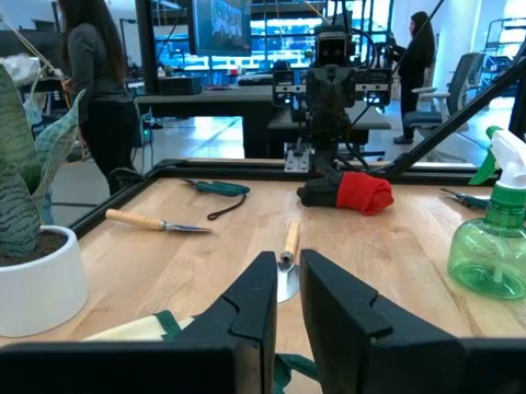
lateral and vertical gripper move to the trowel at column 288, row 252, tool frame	right by 3.6 cm, then down by 16.0 cm
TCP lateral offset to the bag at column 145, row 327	left by 8.2 cm
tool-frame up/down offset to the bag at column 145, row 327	down by 10.7 cm
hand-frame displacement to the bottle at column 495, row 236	right by 24.4 cm, then down by 10.6 cm, then forward by 23.7 cm
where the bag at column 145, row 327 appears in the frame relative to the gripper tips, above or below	below
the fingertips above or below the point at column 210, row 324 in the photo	above
